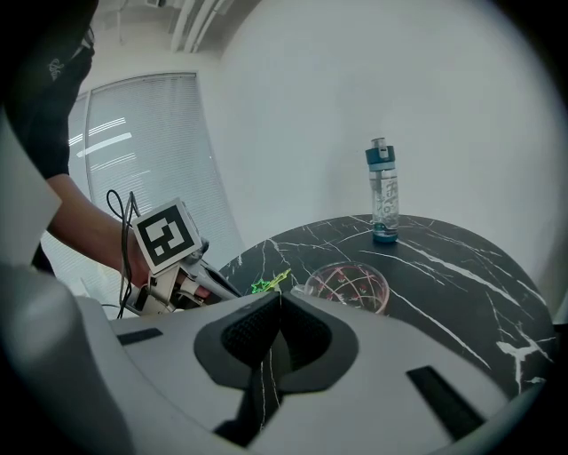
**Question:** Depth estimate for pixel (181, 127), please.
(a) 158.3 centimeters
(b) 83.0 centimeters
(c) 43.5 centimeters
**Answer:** (b)

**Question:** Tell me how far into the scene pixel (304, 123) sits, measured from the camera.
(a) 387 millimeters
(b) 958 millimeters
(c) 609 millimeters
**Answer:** (c)

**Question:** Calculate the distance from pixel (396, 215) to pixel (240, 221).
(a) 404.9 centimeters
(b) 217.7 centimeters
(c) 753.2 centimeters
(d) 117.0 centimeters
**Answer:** (d)

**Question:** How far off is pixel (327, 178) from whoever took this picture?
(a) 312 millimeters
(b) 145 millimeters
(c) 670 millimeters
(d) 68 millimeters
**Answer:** (c)

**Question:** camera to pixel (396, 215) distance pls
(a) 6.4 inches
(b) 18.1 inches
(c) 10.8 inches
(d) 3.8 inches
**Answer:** (c)

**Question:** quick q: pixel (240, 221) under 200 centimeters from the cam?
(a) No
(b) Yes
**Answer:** (b)

